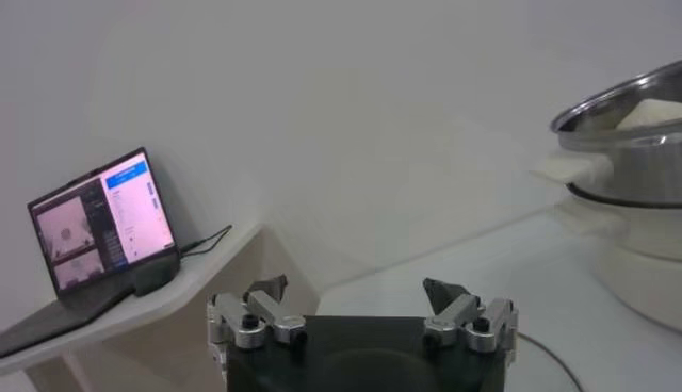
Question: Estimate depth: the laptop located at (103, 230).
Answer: 77.1 cm.

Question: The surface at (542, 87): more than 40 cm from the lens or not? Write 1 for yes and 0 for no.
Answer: 1

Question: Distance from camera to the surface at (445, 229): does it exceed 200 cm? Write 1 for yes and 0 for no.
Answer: 0

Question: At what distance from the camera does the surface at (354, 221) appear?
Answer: 75.2 cm.

